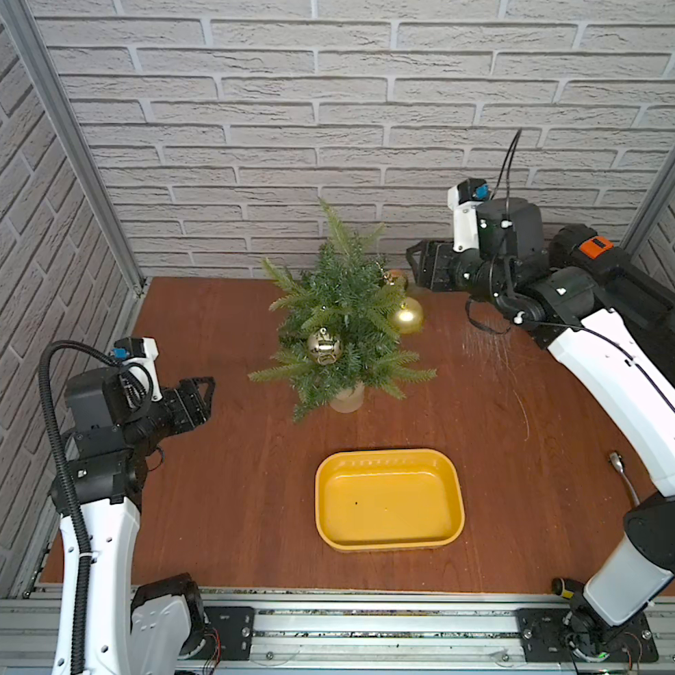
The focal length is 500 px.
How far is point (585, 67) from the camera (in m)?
0.875
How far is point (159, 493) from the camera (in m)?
0.900
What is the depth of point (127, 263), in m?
1.193
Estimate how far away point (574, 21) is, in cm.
81.6
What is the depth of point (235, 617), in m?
0.765
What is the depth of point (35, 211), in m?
0.868
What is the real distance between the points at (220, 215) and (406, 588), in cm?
85.0
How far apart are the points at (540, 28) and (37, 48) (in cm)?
83.8
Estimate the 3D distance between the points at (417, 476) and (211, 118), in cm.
78.1
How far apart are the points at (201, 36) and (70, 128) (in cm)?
31.6
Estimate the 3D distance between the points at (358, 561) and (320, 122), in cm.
79.9
